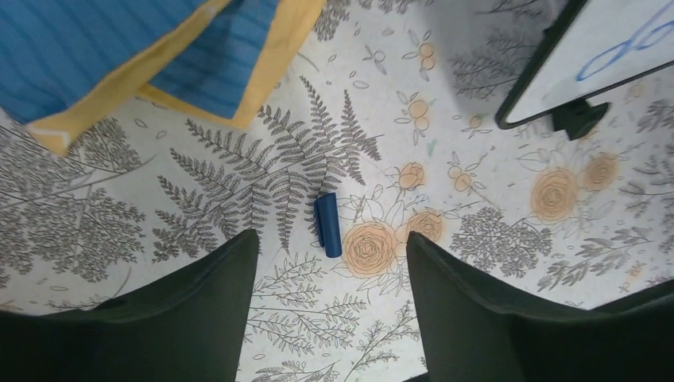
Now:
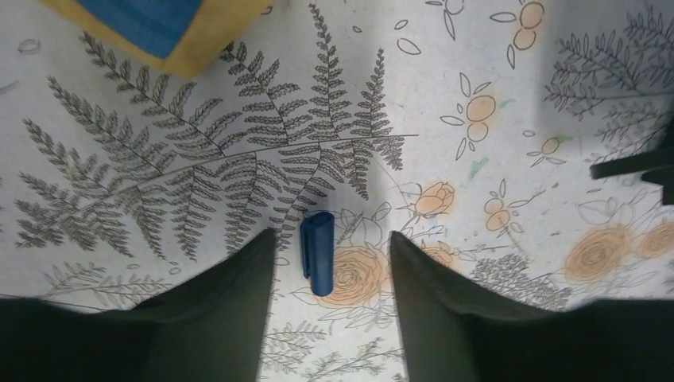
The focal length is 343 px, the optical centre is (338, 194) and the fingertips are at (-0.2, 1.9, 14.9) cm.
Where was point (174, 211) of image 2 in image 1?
[243, 218]
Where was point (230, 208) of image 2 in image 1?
[277, 209]
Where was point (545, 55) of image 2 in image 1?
[445, 69]
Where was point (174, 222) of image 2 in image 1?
[244, 226]
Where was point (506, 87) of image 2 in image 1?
[429, 93]
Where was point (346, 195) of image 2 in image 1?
[350, 185]
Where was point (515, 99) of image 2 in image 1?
[437, 98]
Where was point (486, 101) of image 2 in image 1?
[420, 103]
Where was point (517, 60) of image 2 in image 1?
[429, 76]
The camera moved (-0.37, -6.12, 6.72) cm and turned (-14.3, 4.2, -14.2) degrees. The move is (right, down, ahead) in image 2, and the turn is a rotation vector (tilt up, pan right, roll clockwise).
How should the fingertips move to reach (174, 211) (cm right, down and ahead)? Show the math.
Same point in image 1: (243, 218)
Lens distortion: small
With the camera's turn undone = (243, 218) rotated by (14.3, -4.2, 14.2) degrees = (221, 103)
Disparity in y = 103 - 211 = -108 px
Pixels from centre = 103 - 194 = -91 px
Depth = (focal length * move down - pixels from centre * move ahead) / disparity = (343 * (-6.12) - (-91) * 6.72) / (-108) = (-2099.16 - (-611.52)) / (-108) = -1487.64 / (-108) = 13.8 cm
Right of the camera = (x - centre x) * depth / focal length = (174 - 338) * 13.8 / 343 = -6.6 cm
Down from the camera = (y - centre y) * depth / focal length = (211 - 194) * 13.8 / 343 = 0.7 cm
Offset = (right, down, depth) - fingertips = (-6.6, 0.7, 13.8) - (-0.2, 1.9, 14.9) = (-6.4, -1.2, -1.1) cm
Would the fingertips close on that exact spot? no
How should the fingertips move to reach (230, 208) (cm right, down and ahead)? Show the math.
Same point in image 1: (277, 209)
Lens distortion: small
With the camera's turn undone = (277, 209) rotated by (14.3, -4.2, 14.2) degrees = (258, 103)
Disparity in y = 103 - 208 = -105 px
Pixels from centre = 103 - 194 = -91 px
Depth = (focal length * move down - pixels from centre * move ahead) / disparity = (343 * (-6.12) - (-91) * 6.72) / (-105) = (-2099.16 - (-611.52)) / (-105) = -1487.64 / (-105) = 14.2 cm
Right of the camera = (x - centre x) * depth / focal length = (230 - 338) * 14.2 / 343 = -4.5 cm
Down from the camera = (y - centre y) * depth / focal length = (208 - 194) * 14.2 / 343 = 0.6 cm
Offset = (right, down, depth) - fingertips = (-4.5, 0.6, 14.2) - (-0.2, 1.9, 14.9) = (-4.3, -1.3, -0.7) cm
Would the fingertips close on that exact spot? maybe
